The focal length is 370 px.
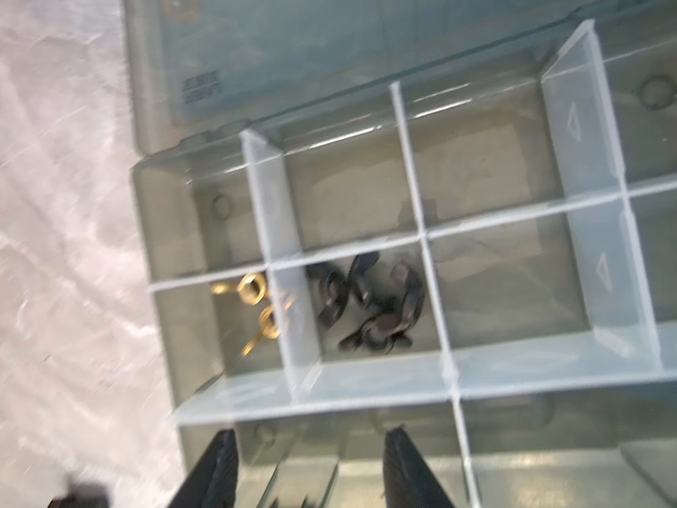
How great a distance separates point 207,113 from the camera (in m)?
0.239

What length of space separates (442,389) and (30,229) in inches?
12.38

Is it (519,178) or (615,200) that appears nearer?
(615,200)

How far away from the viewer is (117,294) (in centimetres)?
26.4

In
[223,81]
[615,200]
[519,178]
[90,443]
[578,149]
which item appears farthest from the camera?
[90,443]

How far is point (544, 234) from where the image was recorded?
0.675 feet

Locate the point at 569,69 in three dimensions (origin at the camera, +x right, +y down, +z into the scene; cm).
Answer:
(9.9, -7.4, 16.7)

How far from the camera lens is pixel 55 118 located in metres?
0.264

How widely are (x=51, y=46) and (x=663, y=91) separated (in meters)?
0.385

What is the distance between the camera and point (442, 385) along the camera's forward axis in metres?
0.173

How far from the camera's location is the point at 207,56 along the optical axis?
0.236m

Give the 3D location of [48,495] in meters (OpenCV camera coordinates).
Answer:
(-0.234, 0.180, 0.291)

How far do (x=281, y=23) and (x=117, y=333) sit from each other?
230 mm

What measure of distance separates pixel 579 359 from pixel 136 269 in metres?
0.267

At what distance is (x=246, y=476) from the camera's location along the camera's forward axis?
0.251 metres

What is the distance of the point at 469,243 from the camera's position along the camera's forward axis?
0.214 metres

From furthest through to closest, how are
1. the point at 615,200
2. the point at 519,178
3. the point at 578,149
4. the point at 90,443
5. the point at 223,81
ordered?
the point at 90,443 → the point at 223,81 → the point at 519,178 → the point at 578,149 → the point at 615,200

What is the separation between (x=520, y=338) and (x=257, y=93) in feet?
0.668

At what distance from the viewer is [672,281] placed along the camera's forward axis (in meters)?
0.196

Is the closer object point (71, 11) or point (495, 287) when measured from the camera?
point (495, 287)

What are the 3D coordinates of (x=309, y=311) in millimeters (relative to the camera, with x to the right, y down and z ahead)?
(-19, 32, 227)

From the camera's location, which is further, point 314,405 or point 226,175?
point 226,175

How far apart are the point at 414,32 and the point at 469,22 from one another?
2.9 centimetres
